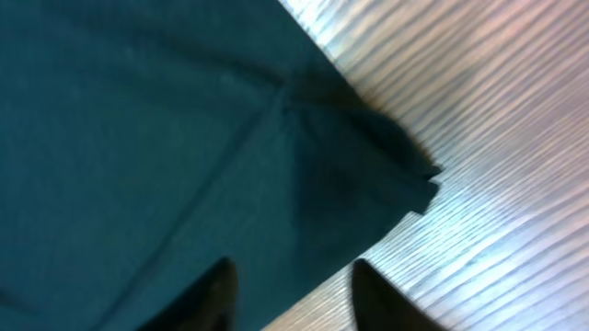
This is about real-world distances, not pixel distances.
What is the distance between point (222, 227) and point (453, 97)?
17.1 centimetres

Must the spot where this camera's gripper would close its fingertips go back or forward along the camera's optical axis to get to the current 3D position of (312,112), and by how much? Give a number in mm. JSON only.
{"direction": "forward", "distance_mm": 85}

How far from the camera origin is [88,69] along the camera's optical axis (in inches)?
7.60

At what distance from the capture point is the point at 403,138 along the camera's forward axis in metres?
0.177

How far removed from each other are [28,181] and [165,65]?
0.151m

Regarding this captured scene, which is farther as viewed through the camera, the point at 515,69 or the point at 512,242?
the point at 512,242

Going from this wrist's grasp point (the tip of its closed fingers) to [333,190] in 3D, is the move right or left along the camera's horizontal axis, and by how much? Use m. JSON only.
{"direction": "right", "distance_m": 0.027}

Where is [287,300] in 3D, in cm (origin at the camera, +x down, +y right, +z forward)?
(10.4, -0.3, 22.7)

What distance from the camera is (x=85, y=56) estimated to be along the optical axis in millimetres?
191

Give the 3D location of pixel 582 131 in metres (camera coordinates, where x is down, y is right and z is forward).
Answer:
(-0.018, 0.160, 0.164)

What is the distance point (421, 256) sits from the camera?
20.0cm

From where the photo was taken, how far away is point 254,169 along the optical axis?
0.648ft

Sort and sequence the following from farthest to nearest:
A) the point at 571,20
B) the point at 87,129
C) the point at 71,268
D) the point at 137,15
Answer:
the point at 71,268 → the point at 87,129 → the point at 137,15 → the point at 571,20

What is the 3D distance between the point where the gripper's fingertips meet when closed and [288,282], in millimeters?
137

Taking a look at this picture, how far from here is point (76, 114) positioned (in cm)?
20.4

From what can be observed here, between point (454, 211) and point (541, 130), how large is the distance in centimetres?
6.5

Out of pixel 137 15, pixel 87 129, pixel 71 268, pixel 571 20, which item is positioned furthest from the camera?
pixel 71 268

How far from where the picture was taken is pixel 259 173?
0.198 m

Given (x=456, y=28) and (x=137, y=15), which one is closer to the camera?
(x=456, y=28)

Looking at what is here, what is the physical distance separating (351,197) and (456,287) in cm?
9.9

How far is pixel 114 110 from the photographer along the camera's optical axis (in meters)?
0.200

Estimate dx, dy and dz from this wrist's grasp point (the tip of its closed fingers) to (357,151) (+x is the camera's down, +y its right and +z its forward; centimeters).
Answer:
(-4.3, 4.0, 8.8)

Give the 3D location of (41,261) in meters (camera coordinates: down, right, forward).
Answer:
(0.083, -0.213, 0.252)

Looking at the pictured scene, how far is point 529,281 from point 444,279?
0.173 ft

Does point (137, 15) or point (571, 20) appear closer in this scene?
point (571, 20)

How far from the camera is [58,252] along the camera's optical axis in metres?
0.246

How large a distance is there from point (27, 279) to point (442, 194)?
1.135 ft
